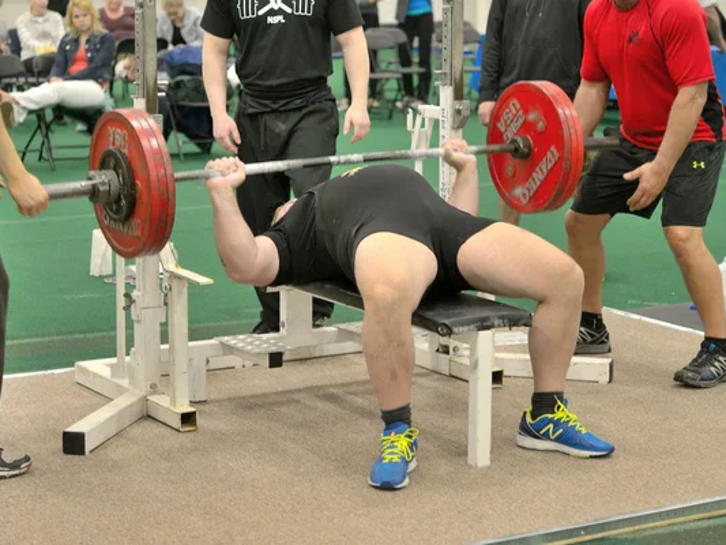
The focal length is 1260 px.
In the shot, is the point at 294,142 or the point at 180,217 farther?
the point at 180,217

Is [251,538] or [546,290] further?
[546,290]

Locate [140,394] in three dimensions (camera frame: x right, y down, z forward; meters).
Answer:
(-0.67, 0.37, 3.80)

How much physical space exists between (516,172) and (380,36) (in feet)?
26.6

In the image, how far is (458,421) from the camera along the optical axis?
375cm

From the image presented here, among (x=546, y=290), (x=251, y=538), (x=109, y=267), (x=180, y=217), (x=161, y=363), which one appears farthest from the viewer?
(x=180, y=217)

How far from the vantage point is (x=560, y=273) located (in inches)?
132

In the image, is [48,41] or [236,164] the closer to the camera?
[236,164]

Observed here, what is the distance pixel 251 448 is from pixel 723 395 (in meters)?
1.51

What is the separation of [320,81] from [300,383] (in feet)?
3.36

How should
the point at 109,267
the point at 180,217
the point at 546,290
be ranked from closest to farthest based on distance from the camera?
the point at 546,290 → the point at 109,267 → the point at 180,217

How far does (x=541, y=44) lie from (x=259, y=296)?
1.38 meters

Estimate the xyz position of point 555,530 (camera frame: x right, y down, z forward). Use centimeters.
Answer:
(44, 59, 289)

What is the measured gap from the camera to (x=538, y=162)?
3877mm

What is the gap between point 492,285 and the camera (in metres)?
3.39

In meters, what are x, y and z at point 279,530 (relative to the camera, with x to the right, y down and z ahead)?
(-0.19, 0.59, 2.88)

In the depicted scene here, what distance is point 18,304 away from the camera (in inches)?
201

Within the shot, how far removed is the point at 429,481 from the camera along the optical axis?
3.23 meters

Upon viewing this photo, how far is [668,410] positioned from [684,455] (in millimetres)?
419

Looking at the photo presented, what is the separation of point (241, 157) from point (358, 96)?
48 cm

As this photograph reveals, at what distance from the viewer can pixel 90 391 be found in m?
4.04

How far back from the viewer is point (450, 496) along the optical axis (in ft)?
10.2

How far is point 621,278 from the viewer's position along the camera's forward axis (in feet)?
18.4
